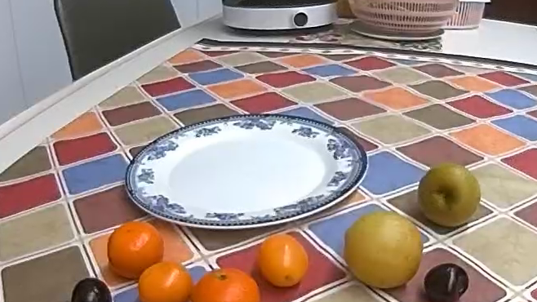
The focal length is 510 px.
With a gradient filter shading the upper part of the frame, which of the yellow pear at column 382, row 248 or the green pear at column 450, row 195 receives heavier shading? The green pear
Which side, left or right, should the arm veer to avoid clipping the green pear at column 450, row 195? Left
